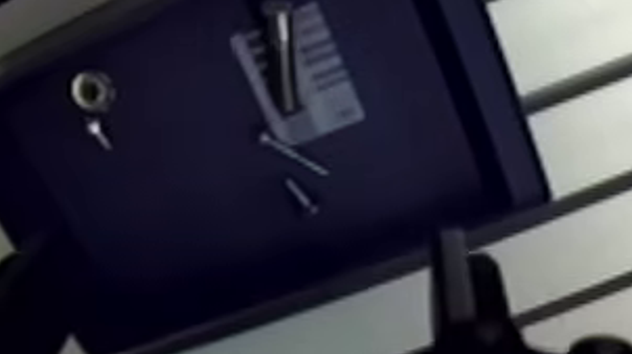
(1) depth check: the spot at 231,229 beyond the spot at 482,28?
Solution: Yes
